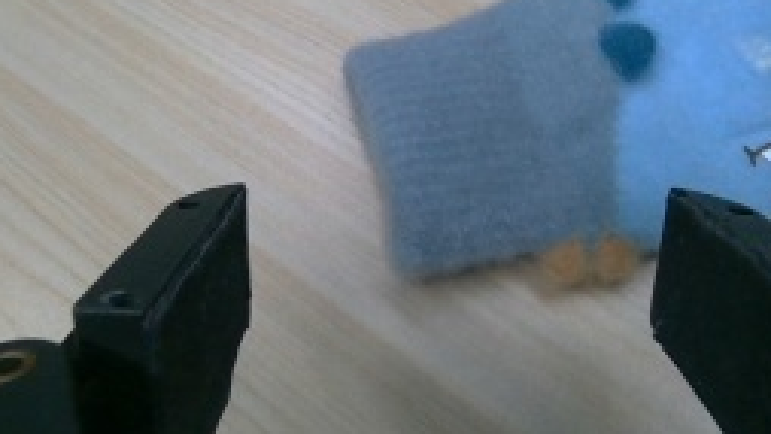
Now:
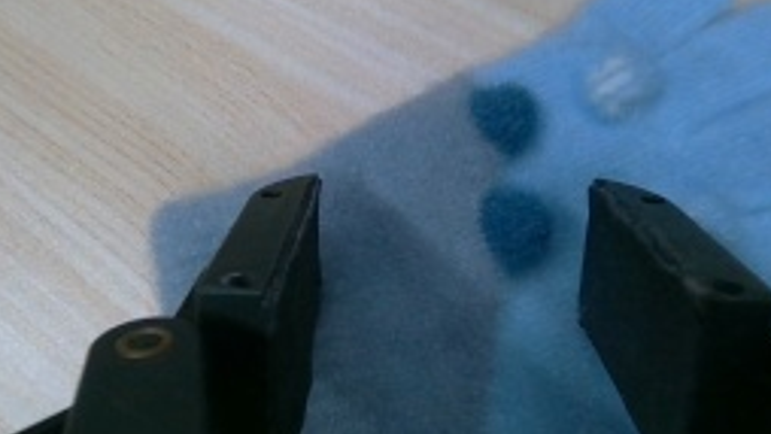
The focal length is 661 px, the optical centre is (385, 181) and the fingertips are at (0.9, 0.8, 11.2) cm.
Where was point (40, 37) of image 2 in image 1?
out of view
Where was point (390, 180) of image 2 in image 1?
[526, 30]
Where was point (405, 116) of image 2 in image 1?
out of view
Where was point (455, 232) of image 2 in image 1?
[581, 55]
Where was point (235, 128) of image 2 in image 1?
[394, 21]
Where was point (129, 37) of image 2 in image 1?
out of view
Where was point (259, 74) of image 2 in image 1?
out of view
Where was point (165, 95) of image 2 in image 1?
[336, 1]
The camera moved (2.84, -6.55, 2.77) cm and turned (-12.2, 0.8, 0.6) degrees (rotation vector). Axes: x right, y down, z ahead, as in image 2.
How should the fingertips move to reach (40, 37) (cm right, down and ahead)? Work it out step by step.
Same point in image 1: out of view, so can't triangulate
Depth by eye ≈ 13.8 cm
Right of the camera = (x − centre x) × depth ÷ focal length = (40 − 385) × 13.8 ÷ 661 = -7.2 cm
Down from the camera = (y − centre y) × depth ÷ focal length = (37 − 181) × 13.8 ÷ 661 = -3.0 cm
From the fingertips = (right, down, depth) − fingertips = (-7.2, -3.0, 13.8) − (0.9, 0.8, 11.2) = (-8.1, -3.8, 2.6) cm
Between the fingers? no
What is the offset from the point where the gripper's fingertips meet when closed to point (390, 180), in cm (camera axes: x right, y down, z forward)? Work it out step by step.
Same point in image 1: (526, 30)
Lens distortion: small
Corrected for the turn = (526, 30) rotated by (12.2, -0.8, -0.6) degrees = (524, -129)
Disparity in y = -129 − 180 = -309 px
Pixels from centre = -129 − 181 = -310 px
Depth = (focal length × move down − pixels from centre × move ahead) ÷ disparity = (661 × (-6.55) − (-310) × 2.77) ÷ (-309) = (-4329.55 − (-858.7)) ÷ (-309) = -3470.85 ÷ (-309) = 11.2 cm
Right of the camera = (x − centre x) × depth ÷ focal length = (390 − 385) × 11.2 ÷ 661 = 0.1 cm
Down from the camera = (y − centre y) × depth ÷ focal length = (180 − 181) × 11.2 ÷ 661 = 0.0 cm
From the fingertips = (right, down, depth) − fingertips = (0.1, 0.0, 11.2) − (0.9, 0.8, 11.2) = (-0.8, -0.8, 0.0) cm
Between the fingers? yes
